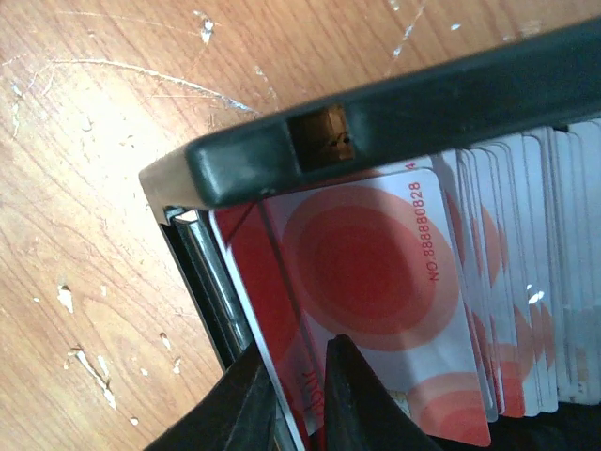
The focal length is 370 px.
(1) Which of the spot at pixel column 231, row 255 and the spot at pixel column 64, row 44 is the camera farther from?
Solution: the spot at pixel column 64, row 44
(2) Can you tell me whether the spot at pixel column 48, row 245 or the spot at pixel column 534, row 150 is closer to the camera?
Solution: the spot at pixel column 534, row 150
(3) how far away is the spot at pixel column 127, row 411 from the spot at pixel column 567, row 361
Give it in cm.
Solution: around 17.8 cm
